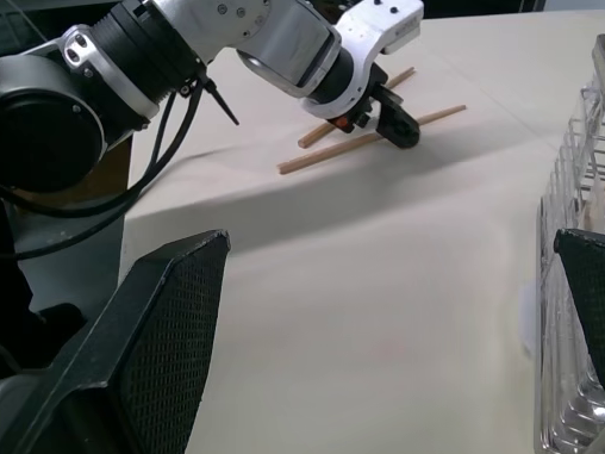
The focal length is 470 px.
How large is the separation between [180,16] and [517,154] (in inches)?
12.76

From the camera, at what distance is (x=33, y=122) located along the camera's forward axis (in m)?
0.244

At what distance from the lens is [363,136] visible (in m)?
0.454

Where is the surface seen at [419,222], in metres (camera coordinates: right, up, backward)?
(0.090, 0.003, -0.358)

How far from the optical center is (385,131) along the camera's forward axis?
16.86 inches

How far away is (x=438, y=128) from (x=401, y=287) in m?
0.235

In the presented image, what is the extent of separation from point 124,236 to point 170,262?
0.296m

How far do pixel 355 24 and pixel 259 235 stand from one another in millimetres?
184

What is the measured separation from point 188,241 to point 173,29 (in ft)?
0.727

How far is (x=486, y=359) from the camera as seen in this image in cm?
26.1

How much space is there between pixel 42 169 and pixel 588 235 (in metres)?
0.264

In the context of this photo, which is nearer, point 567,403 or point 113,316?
point 113,316

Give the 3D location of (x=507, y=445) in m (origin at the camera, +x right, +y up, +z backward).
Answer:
(0.099, -0.105, -0.222)

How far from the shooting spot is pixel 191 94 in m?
0.320

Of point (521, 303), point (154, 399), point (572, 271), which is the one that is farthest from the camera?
point (521, 303)

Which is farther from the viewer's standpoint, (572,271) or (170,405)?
(572,271)

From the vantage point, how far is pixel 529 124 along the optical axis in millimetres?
482

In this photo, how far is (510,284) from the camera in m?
0.306

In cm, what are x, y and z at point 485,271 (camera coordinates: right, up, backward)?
(12.5, -3.0, -31.7)

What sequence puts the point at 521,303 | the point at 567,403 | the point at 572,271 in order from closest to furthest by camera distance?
the point at 572,271 → the point at 567,403 → the point at 521,303

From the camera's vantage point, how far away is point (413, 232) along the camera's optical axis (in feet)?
1.144

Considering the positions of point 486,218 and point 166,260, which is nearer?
point 166,260

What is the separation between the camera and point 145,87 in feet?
0.920
